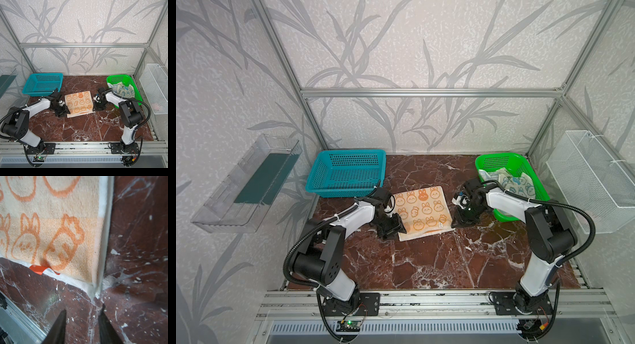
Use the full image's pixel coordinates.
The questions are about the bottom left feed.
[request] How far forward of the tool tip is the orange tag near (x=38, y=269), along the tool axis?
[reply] 5.0 cm.
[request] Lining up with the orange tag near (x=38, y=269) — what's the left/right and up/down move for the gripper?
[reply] Left 5.6 cm / up 1.9 cm.
